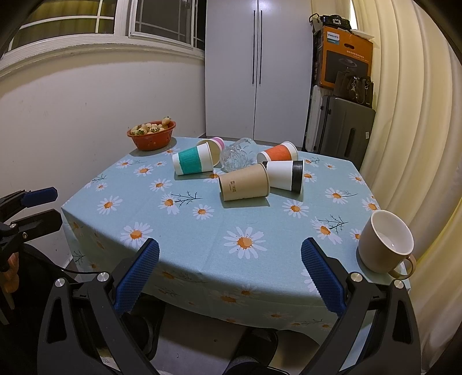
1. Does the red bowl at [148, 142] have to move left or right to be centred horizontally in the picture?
right
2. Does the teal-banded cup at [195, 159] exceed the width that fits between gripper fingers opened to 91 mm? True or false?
false
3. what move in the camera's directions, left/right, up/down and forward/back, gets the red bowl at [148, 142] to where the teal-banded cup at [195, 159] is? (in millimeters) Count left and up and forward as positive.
[-190, -89, -133]
